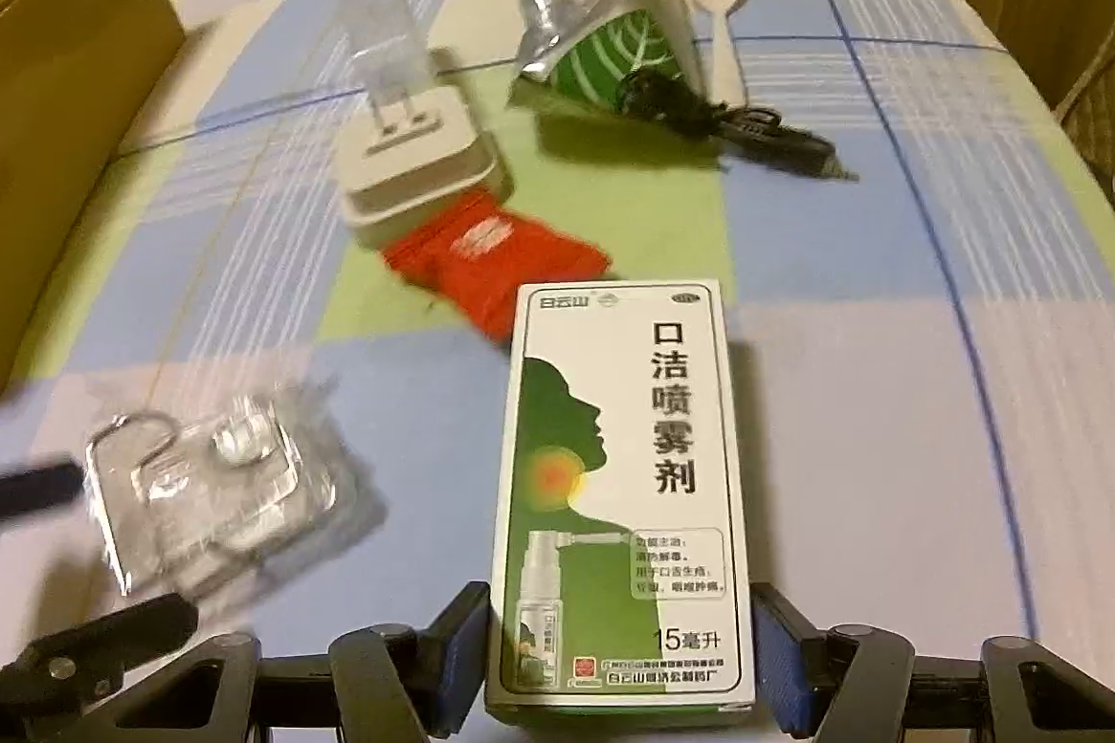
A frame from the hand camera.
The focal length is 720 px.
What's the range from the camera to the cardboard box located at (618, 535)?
about 13.3 cm
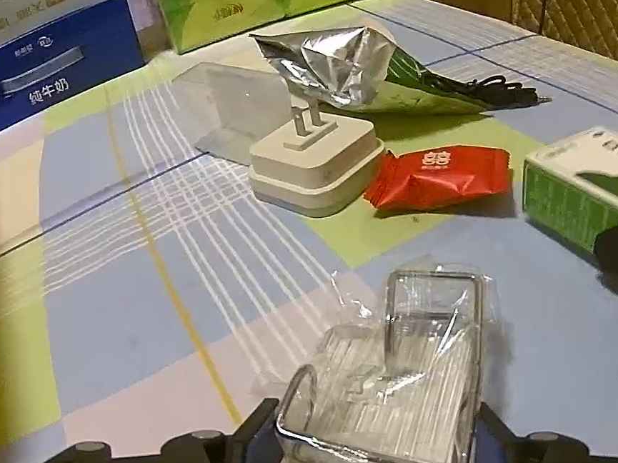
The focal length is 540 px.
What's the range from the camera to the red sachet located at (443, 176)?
about 25.7 cm
